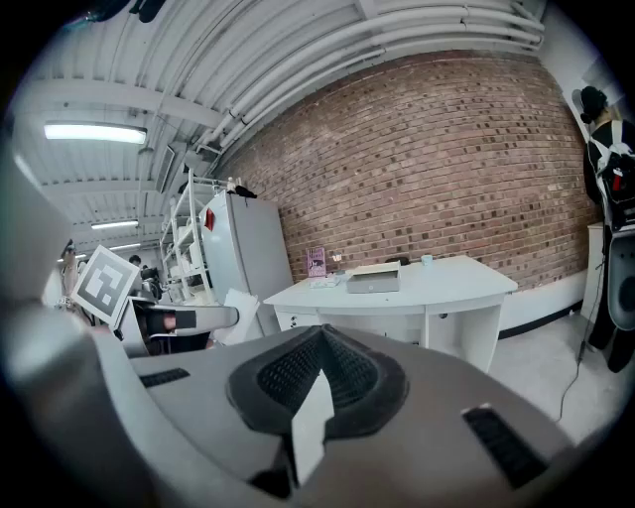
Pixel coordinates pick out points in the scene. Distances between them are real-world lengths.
How far is the spot at pixel column 286, row 208 to the spot at pixel column 199, row 328? No need to be exact. Use a full sentence.
The distance of the spot at pixel column 286, row 208 from the spot at pixel column 199, row 328 is about 1.41 m.
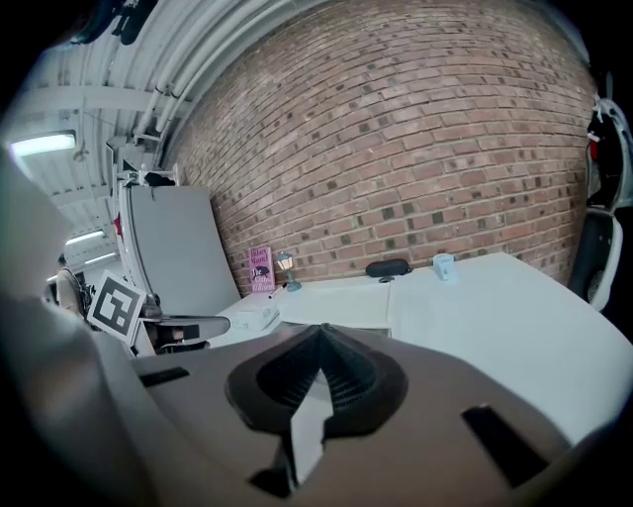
How far is the spot at pixel column 344, row 212 to the spot at pixel column 424, row 135? No need to be exact. Use a full sentence.
The distance of the spot at pixel column 344, row 212 from the spot at pixel column 424, row 135 is about 0.43 m.
